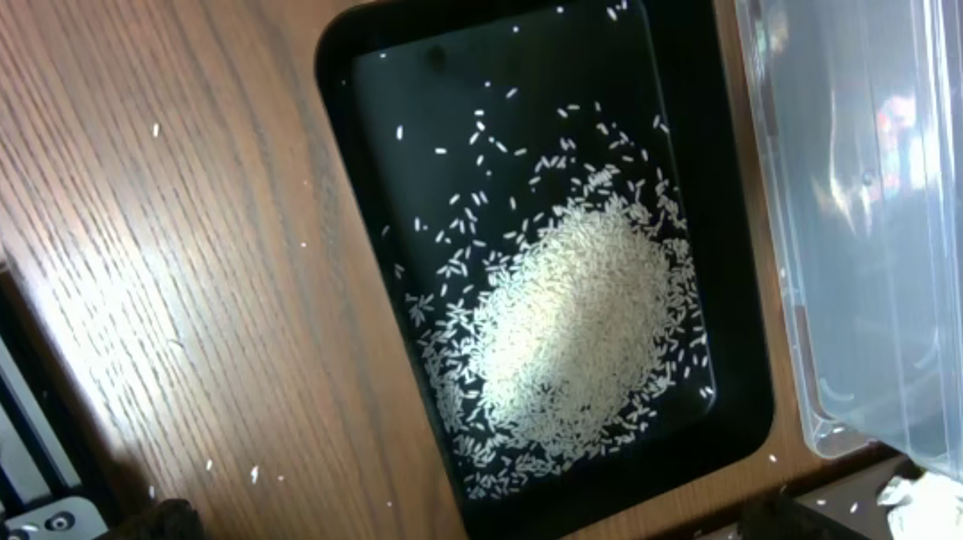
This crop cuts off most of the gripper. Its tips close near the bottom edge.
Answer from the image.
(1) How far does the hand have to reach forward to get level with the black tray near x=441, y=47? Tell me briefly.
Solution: About 240 millimeters.
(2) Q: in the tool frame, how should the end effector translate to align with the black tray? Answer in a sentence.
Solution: You'd go 13 millimeters left and 69 millimeters up.
